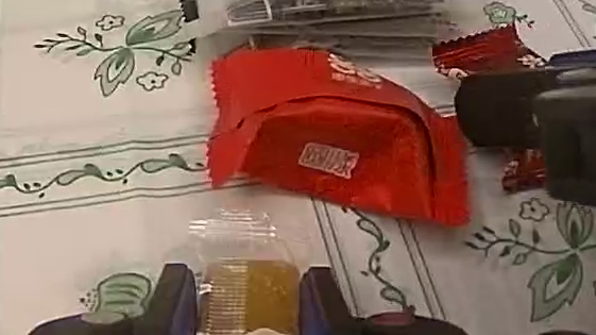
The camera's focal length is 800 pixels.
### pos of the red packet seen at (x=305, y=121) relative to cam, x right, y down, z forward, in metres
(0.012, 0.007, 0.182)

